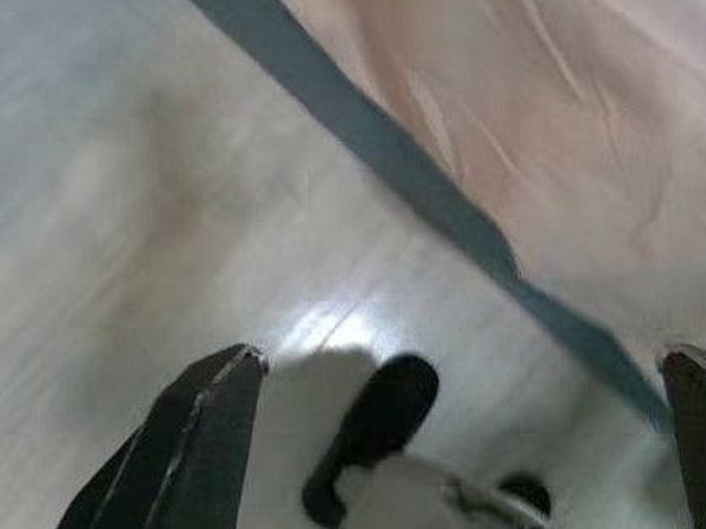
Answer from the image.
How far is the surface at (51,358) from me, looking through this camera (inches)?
26 in
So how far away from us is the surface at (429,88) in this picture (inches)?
15 in
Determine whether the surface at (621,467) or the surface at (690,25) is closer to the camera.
The surface at (690,25)
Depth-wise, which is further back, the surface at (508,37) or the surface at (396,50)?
The surface at (396,50)
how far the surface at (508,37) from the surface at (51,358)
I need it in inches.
21 in
